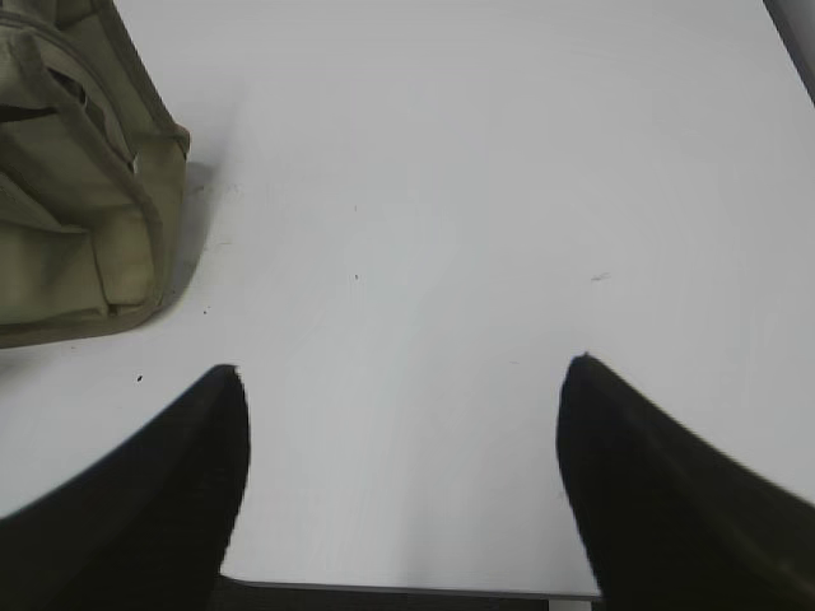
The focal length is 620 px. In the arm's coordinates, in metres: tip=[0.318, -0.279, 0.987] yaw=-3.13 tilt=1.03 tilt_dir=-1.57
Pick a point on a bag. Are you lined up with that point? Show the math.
Bag: pixel (75, 191)
Spot straight below the gripper: (393, 593)
Gap right in the picture: about -0.169 m
Gap up in the picture: about 0.185 m
Picture right, in the arm's axes = (cos(yaw), sin(yaw)) = (cos(-3.13), sin(-3.13)) = (-1.000, -0.012)
Picture up, in the arm's axes = (-sin(yaw), cos(yaw)) = (0.012, -1.000)
Move = gap right * picture right + gap up * picture up = -0.169 * (-1.000, -0.012) + 0.185 * (0.012, -1.000) = (0.171, -0.183) m
Target = tip + move = (0.318, -0.279) + (0.171, -0.183) = (0.489, -0.462) m
Length of the move = sqrt(0.171^2 + (-0.183)^2) = 0.250 m
Lined up (within 0.02 m)? 0.250 >= 0.02, so no
